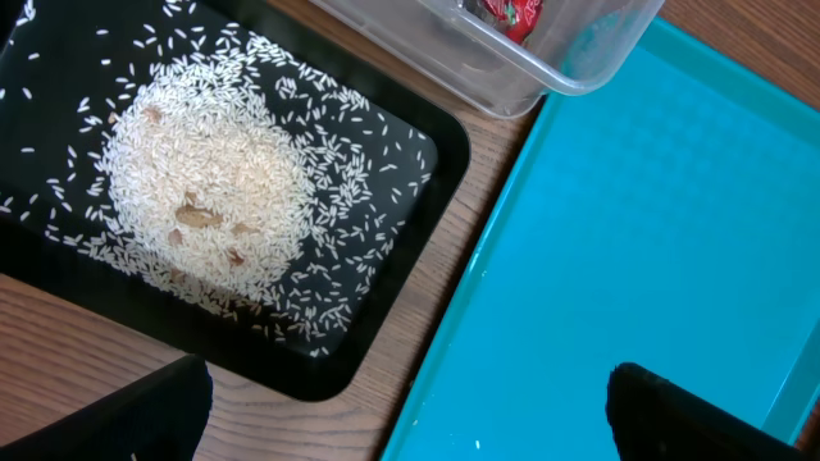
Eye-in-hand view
1. Give me the fingertip distance to the teal tray at 645,263. Give it in cm. Number only.
26.7
2. Find the left/right offset of the black tray at 39,261 relative to the tips of the gripper. Give it in cm. Number only. Use signs: + is right.
-21.2
3. If we only count the gripper's forward direction, how far is the black tray at 39,261 from the fingertips in cm? Number only.
13.2
